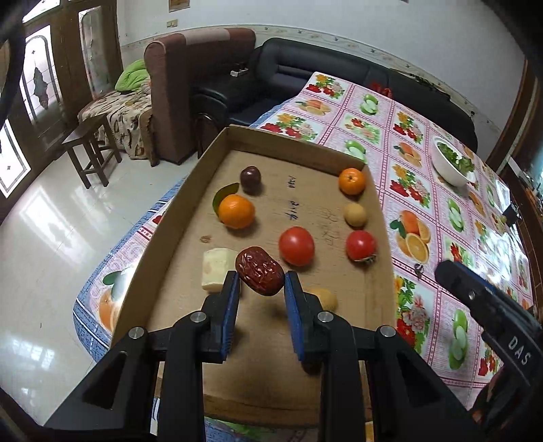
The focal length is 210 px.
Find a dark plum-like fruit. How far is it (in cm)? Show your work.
Position in the image: (250, 177)
Endpoints: (250, 165), (250, 195)
Apparent size = 195 − 165 = 30 px
True size ≈ 3.4 cm
Depth = focal length × true size ÷ apparent size = 210 × 3.4 ÷ 30 = 23.8 cm
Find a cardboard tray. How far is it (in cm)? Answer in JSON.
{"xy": [190, 190], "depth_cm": 20.5}
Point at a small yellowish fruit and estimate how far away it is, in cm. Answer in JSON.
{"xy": [355, 214], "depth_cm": 21.9}
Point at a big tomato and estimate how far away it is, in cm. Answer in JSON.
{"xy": [296, 245], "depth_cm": 17.3}
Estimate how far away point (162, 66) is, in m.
0.80
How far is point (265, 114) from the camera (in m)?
0.39
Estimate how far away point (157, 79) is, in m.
0.88
